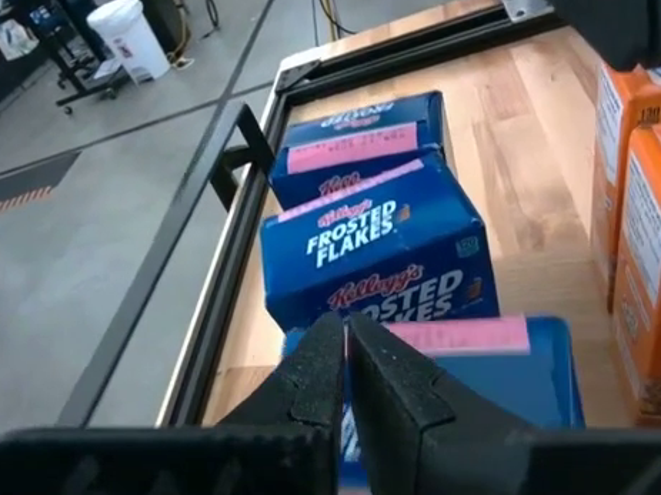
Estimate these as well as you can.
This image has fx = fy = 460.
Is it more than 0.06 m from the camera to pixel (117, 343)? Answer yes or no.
Yes
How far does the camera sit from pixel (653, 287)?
14.3 cm
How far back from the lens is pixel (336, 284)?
14.6 cm
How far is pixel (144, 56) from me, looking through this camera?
363.5 cm
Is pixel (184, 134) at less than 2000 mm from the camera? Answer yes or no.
No
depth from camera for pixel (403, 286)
14.9 cm
